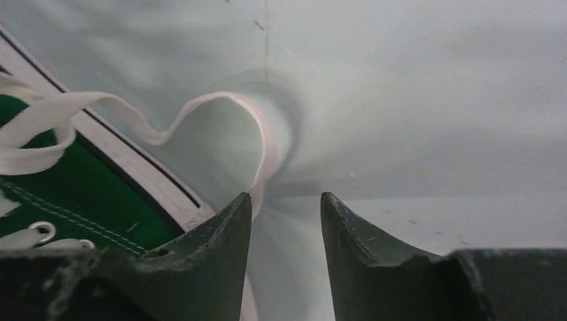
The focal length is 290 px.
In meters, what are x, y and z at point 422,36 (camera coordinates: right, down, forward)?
(0.064, -0.058, 0.134)

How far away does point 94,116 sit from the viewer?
13.9 cm

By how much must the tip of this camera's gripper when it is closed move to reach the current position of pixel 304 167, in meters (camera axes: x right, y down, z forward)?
(0.010, -0.014, 0.002)

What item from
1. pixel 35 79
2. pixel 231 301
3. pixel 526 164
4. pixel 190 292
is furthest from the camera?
pixel 526 164

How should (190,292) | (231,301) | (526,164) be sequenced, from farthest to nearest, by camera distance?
(526,164)
(231,301)
(190,292)

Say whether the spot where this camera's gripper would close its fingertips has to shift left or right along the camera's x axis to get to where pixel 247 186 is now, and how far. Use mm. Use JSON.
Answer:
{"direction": "left", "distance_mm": 20}

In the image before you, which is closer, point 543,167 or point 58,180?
point 58,180

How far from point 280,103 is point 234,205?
0.183 feet

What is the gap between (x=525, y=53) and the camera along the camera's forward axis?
134 mm

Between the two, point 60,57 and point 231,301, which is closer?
point 231,301

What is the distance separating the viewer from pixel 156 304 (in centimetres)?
5.2

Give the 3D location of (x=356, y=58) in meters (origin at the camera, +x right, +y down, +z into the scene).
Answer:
(0.034, -0.049, 0.137)

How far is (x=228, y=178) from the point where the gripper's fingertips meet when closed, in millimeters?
32

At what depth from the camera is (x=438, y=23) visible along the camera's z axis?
13.2 centimetres

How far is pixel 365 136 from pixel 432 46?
5.2 centimetres

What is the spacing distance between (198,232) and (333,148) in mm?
82

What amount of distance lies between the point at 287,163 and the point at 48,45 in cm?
13.2

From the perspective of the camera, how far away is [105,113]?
0.470ft

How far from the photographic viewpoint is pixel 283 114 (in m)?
0.145

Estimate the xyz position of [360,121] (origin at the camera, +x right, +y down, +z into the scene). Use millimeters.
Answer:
(37, -20, 144)

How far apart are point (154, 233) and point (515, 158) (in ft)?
0.615

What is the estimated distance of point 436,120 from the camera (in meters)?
0.143

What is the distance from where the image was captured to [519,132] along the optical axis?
14.3cm

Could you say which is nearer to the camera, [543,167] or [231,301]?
[231,301]

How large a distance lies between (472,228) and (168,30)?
18.9cm

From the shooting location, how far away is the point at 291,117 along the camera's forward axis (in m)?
0.145

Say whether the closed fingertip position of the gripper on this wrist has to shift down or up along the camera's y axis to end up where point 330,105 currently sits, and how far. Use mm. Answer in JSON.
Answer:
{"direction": "up", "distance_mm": 45}
